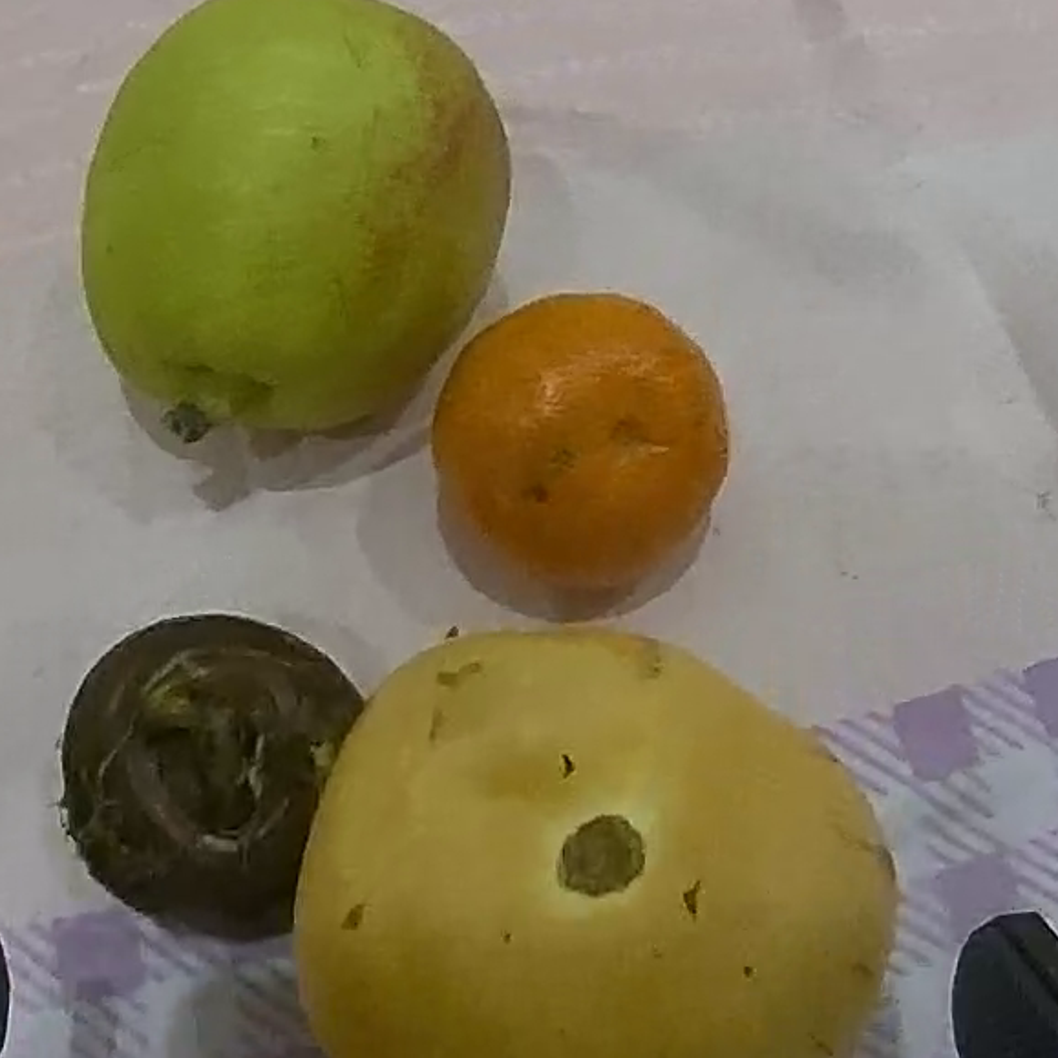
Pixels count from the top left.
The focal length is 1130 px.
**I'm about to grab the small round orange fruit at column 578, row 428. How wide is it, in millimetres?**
39 mm

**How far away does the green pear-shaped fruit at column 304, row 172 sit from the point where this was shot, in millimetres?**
134 mm

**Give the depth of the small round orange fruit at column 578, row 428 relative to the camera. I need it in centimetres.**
14.4 cm

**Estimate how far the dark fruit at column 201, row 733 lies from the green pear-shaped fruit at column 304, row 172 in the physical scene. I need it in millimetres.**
72 mm

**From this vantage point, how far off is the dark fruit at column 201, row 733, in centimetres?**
13.6 cm

